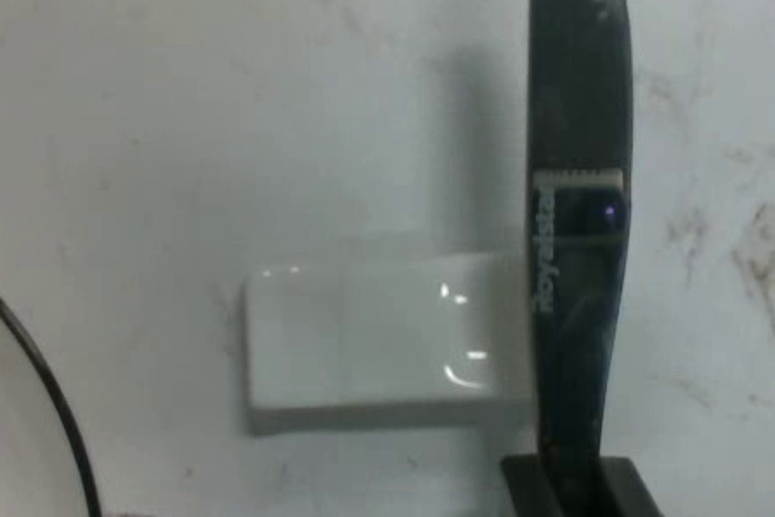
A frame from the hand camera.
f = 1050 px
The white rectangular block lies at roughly 20.9 cm from the camera.
